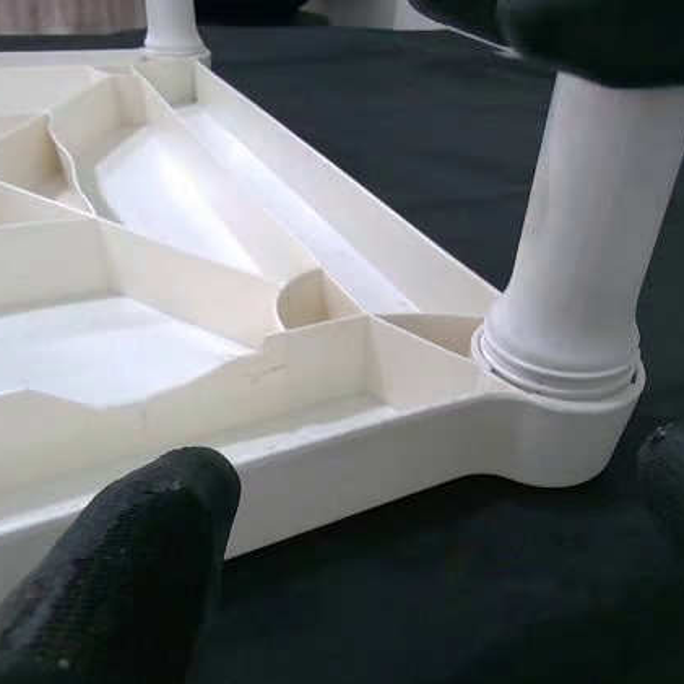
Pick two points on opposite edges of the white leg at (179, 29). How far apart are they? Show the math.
Actual size ≈ 3.7 cm
Edges: (148, 29), (197, 29)
Apparent size = 197 - 148 = 49 px
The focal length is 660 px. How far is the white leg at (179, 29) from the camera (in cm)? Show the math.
Distance = focal length × actual size / apparent size = 660 × 3.7 / 49 = 49.8 cm
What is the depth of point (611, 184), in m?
0.17
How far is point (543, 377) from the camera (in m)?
0.20
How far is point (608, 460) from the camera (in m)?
0.23
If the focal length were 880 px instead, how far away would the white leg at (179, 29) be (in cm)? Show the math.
Distance = focal length × actual size / apparent size = 880 × 3.7 / 49 = 66.4 cm
